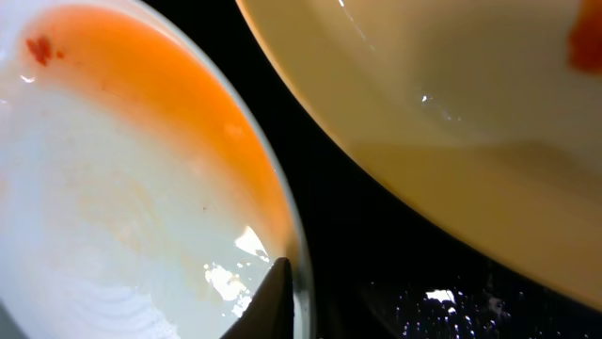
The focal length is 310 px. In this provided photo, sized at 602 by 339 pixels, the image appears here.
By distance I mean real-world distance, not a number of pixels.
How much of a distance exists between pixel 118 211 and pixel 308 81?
0.353ft

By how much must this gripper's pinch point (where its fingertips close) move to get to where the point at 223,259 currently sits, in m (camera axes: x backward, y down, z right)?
(-0.019, -0.001, -0.028)

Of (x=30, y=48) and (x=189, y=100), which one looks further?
(x=30, y=48)

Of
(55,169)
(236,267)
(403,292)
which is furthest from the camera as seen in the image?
(55,169)

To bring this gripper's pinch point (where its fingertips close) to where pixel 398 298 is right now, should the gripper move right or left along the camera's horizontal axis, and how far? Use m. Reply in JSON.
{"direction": "right", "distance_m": 0.030}

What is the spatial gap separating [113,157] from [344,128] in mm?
105

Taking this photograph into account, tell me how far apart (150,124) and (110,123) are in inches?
0.82

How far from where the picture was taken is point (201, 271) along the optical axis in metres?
0.118

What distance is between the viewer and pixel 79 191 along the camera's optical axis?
133mm

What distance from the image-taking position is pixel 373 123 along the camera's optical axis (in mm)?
63

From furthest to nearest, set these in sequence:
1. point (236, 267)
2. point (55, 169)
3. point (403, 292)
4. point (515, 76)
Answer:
point (55, 169)
point (236, 267)
point (403, 292)
point (515, 76)

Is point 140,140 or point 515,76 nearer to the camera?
point 515,76

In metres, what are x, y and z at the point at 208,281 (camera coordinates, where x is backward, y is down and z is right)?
(-0.118, 0.044, -0.035)

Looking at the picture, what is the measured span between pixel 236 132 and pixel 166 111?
30mm

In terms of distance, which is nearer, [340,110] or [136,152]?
[340,110]

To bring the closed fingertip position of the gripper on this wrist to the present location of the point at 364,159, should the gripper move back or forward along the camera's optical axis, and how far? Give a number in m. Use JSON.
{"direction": "back", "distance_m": 0.035}

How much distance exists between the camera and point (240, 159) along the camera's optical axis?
10.2 centimetres

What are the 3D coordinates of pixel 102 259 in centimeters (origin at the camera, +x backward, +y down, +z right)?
(-13.6, 4.1, -8.9)

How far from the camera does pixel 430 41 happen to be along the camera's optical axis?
0.199ft

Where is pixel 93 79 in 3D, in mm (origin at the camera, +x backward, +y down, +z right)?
(-119, -35, -80)

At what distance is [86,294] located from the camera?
142mm

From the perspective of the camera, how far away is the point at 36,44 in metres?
0.123

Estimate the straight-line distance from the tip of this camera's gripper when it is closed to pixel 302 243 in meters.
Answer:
0.011

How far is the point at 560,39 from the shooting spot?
52mm

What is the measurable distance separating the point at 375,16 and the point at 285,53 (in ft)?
0.067

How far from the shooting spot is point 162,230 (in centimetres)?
12.2

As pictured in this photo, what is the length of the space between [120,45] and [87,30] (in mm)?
16
